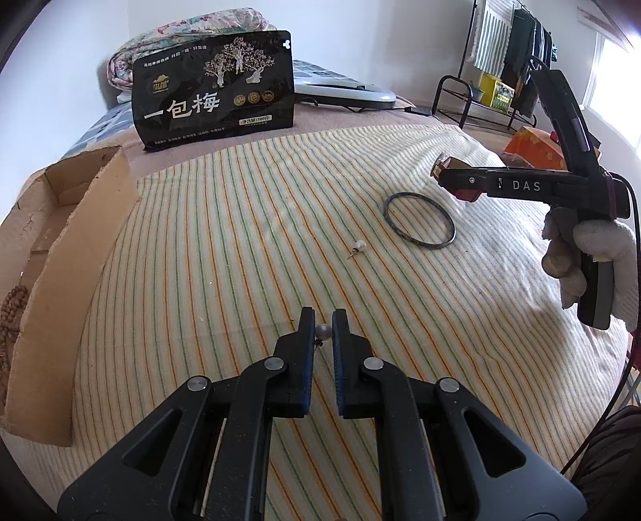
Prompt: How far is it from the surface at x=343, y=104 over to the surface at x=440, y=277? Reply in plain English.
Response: Close to 36.2 centimeters.

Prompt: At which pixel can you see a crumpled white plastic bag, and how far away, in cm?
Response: There isn't a crumpled white plastic bag in this view.

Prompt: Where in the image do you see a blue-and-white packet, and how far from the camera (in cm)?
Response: I can't tell, because I don't see any blue-and-white packet.

